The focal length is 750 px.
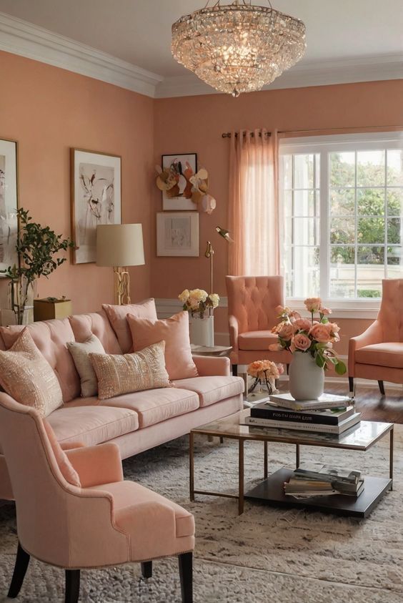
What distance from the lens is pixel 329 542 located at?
3.40 meters

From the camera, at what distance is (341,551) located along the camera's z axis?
331cm

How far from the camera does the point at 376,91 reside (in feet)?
23.1

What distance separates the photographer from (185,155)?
7.77 metres

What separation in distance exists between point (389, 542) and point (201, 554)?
34.0 inches

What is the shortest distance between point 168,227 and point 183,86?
1452 mm

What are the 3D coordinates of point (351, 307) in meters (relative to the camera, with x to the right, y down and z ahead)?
(1.47, 0.06, 7.28)

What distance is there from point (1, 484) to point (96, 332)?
5.26ft

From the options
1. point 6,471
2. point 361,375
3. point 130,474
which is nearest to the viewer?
point 6,471

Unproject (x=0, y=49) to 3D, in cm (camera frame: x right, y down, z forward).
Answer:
(-154, -193, 572)

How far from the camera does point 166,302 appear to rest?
7.94 m

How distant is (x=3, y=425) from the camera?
2.68 m

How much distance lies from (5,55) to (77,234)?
64.5 inches

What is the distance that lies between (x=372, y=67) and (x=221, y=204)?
6.44 feet

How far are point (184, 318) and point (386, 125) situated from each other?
3.10 metres

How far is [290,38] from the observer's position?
4105 millimetres

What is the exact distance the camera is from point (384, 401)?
6469 millimetres

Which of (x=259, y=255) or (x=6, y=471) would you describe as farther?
(x=259, y=255)

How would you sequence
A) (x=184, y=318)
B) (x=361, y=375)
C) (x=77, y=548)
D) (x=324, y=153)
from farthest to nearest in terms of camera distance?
1. (x=324, y=153)
2. (x=361, y=375)
3. (x=184, y=318)
4. (x=77, y=548)

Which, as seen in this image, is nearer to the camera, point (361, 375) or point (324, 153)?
point (361, 375)

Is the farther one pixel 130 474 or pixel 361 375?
pixel 361 375

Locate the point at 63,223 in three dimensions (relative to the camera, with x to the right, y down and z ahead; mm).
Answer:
(-1208, -680, 6516)

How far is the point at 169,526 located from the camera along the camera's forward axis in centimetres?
269
